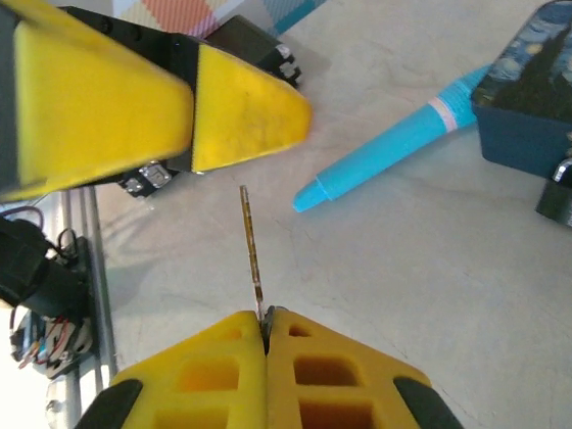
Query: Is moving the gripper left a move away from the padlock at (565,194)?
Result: Yes.
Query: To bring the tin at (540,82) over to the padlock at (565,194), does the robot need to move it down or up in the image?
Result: down
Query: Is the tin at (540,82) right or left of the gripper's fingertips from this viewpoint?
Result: right
